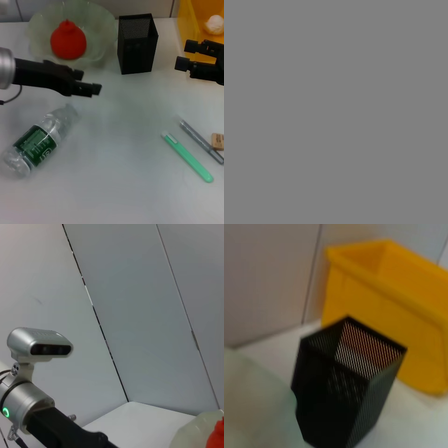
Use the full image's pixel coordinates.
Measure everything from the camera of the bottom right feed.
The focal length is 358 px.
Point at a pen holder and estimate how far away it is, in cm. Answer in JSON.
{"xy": [345, 395], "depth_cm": 30.2}
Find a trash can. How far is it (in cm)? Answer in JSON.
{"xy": [410, 313], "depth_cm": 42.2}
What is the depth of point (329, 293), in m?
0.48
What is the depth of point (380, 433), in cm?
39.2
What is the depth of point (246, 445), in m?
0.32
